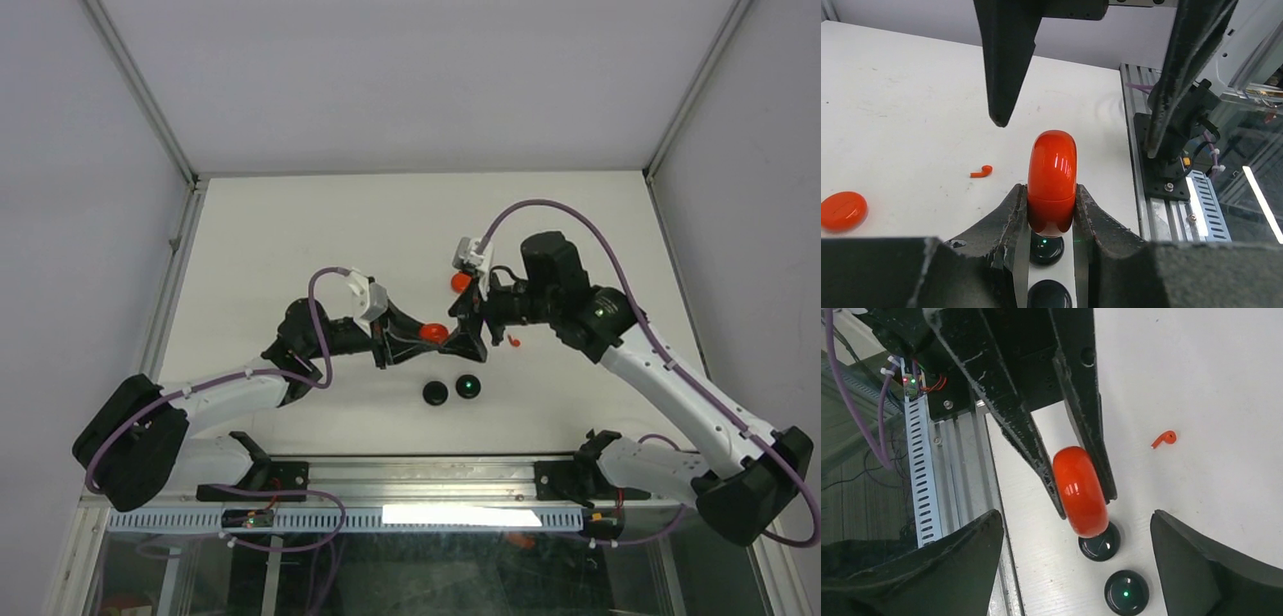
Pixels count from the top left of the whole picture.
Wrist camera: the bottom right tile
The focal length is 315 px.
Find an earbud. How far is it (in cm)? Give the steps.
Pixel: (1164, 438)
Opposite edges: (1153, 442), (1176, 435)
Span in pixels = √((1176 − 1153)² + (442 − 435)²) = 24 px
True span ≈ 2.8 cm
Depth = focal length × true span ÷ span in pixels = 315 × 2.8 ÷ 24 = 36.8 cm
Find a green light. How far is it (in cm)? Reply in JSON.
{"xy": [1126, 593], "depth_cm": 33.6}
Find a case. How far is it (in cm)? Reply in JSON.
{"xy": [1081, 490], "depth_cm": 15.2}
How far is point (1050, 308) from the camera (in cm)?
13.2
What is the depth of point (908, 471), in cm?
48.9
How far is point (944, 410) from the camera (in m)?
0.462
